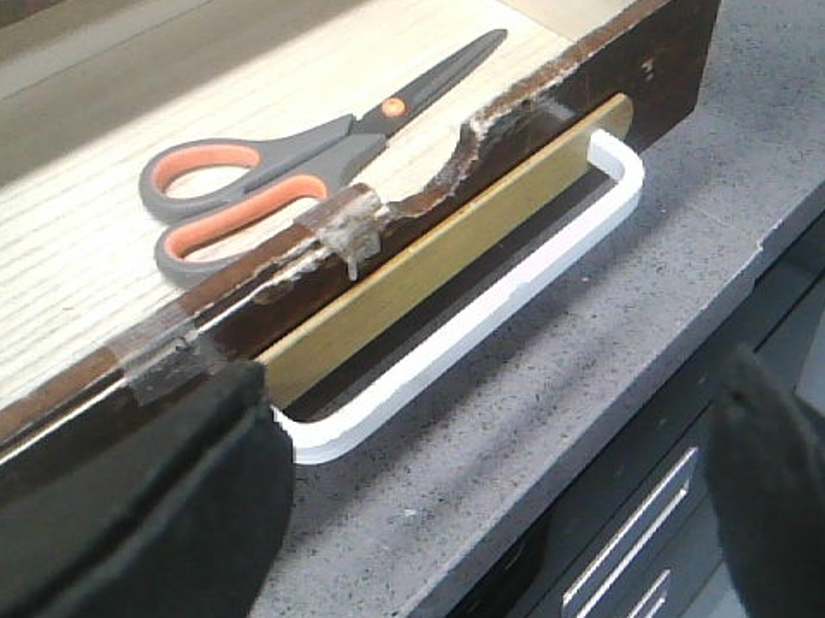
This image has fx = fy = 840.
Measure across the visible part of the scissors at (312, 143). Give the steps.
True size ~ 17.1 cm
Edges: (168, 222), (501, 42)
Size in the image = sqrt((501 - 168)**2 + (222 - 42)**2) = 379 px
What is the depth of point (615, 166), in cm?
30.6
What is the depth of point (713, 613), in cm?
108.1
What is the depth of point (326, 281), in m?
0.242
